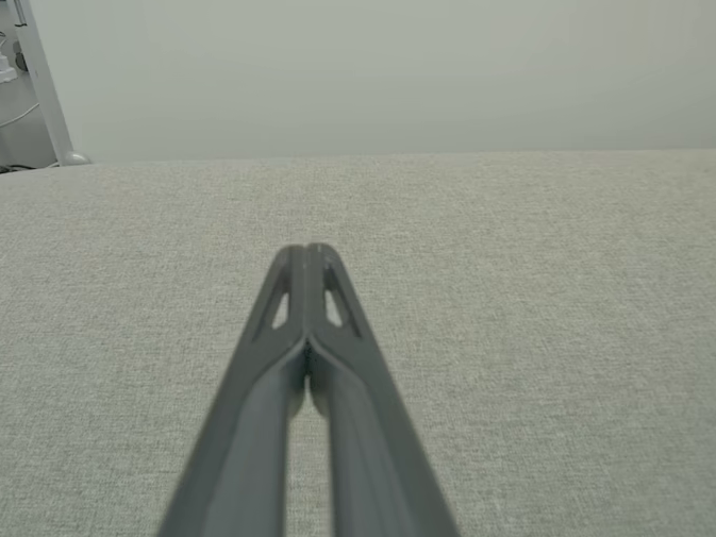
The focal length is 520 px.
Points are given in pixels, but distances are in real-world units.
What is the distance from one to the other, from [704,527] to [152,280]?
0.947 feet

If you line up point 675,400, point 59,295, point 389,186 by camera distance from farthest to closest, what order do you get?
1. point 389,186
2. point 59,295
3. point 675,400

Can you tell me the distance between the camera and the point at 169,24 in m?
0.57

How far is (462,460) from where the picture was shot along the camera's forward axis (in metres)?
0.23

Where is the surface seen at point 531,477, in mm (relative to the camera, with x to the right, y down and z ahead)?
(71, 86, 232)

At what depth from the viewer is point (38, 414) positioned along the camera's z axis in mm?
235

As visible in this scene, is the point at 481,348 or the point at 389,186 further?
the point at 389,186

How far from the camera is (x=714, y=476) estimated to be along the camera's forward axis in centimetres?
23.8

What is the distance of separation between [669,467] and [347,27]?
526 mm

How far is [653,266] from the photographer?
1.106 ft

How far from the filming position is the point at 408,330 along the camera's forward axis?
0.29 m

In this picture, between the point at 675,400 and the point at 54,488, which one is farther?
the point at 675,400

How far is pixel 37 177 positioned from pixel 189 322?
272 mm

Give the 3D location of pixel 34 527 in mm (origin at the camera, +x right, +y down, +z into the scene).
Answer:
(-130, 106, 199)

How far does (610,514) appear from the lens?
0.22 meters

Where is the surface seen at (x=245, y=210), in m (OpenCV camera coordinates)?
(-0.083, -0.043, 0.372)

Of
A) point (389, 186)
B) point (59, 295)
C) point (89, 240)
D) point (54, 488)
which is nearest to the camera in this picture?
point (54, 488)

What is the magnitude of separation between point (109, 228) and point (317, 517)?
24.7 cm

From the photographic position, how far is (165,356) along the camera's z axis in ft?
0.87

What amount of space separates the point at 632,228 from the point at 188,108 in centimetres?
52.4

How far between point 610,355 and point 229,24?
0.52 meters

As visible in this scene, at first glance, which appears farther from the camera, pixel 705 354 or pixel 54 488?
pixel 705 354

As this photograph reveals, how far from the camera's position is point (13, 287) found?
301mm
